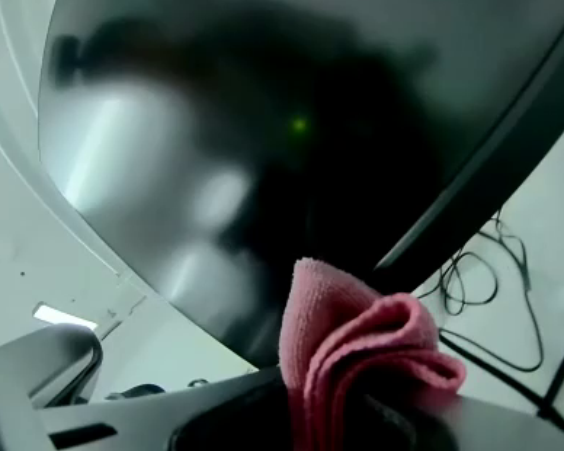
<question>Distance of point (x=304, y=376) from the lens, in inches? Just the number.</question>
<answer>3.1</answer>
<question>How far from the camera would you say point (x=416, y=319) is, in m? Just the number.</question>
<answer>0.072</answer>
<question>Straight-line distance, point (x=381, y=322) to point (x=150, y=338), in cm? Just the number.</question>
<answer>486.2</answer>
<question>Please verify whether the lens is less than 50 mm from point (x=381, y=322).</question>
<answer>no</answer>
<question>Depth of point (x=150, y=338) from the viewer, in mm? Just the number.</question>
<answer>3645</answer>
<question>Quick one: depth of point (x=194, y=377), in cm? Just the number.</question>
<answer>320.7</answer>
